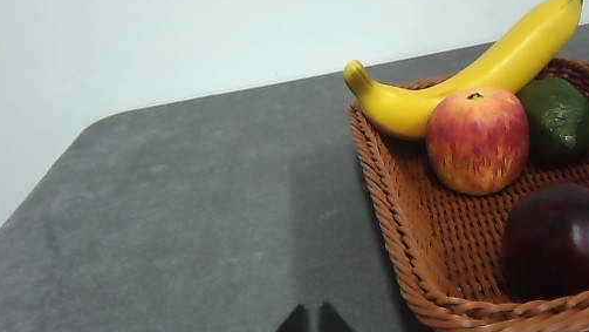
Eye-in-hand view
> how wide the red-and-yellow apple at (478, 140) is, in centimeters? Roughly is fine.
7
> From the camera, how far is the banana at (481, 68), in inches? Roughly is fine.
16
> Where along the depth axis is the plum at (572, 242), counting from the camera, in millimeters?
247
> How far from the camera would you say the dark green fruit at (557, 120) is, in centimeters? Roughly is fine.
37
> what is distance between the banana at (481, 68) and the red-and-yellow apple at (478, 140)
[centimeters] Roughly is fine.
9
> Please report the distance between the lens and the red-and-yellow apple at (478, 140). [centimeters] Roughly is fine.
35
